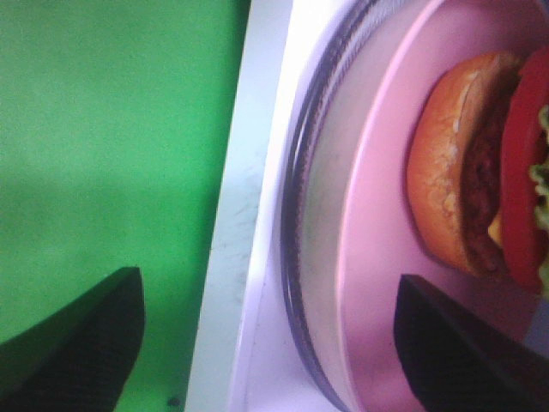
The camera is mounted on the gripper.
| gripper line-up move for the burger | right by 8.2cm / up by 1.8cm |
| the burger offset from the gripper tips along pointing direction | 6.0cm |
